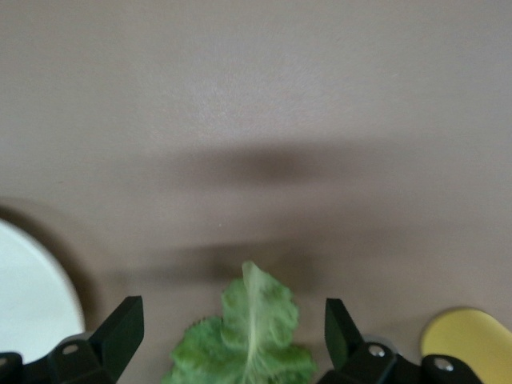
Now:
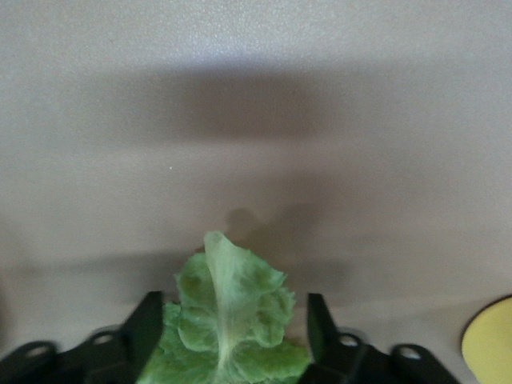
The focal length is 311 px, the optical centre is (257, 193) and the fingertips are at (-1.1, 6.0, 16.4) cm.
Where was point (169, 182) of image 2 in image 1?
[217, 224]
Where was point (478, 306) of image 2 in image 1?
[432, 316]
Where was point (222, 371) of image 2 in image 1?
[250, 364]
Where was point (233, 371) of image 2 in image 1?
[258, 364]
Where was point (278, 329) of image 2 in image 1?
[288, 332]
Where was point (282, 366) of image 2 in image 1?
[291, 359]
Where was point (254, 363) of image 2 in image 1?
[272, 357]
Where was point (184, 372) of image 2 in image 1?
[223, 366]
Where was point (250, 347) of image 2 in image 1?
[269, 345]
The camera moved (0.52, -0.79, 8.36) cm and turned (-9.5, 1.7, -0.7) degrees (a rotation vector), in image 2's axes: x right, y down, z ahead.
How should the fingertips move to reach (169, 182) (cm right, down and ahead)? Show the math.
Match in image 1: (217, 224)
Lens distortion: small
With the camera's turn undone = (217, 224) rotated by (9.5, -1.7, 0.7) degrees = (208, 172)
Shift in x = 208 - 169 = 39 px
Pixels from centre = 208 - 257 = -49 px
Depth = (focal length * move right - pixels from centre * move ahead) / shift = (311 * 0.52 - (-49) * 8.36) / 39 = (161.72 - (-409.64)) / 39 = 571.36 / 39 = 14.7 cm
Right of the camera = (x - centre x) * depth / focal length = (169 - 257) * 14.7 / 311 = -4.2 cm
Down from the camera = (y - centre y) * depth / focal length = (182 - 193) * 14.7 / 311 = -0.5 cm
Offset = (right, down, depth) - fingertips = (-4.2, -0.5, 14.7) - (-1.1, 6.0, 16.4) = (-3.1, -6.5, -1.7) cm
Between the fingers? no
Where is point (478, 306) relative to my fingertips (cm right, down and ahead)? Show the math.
Match in image 1: (432, 316)
Lens distortion: small
With the camera's turn undone = (432, 316) rotated by (9.5, -1.7, 0.7) degrees = (411, 260)
Shift in x = 411 - 478 = -67 px
Pixels from centre = 411 - 257 = 154 px
Depth = (focal length * move right - pixels from centre * move ahead) / shift = (311 * 0.52 - 154 * 8.36) / (-67) = (161.72 - 1287.44) / (-67) = -1125.72 / (-67) = 16.8 cm
Right of the camera ~ 12.1 cm
Down from the camera ~ 6.3 cm
Offset = (right, down, depth) - fingertips = (12.1, 6.3, 16.8) - (-1.1, 6.0, 16.4) = (13.2, 0.3, 0.4) cm
Between the fingers? no
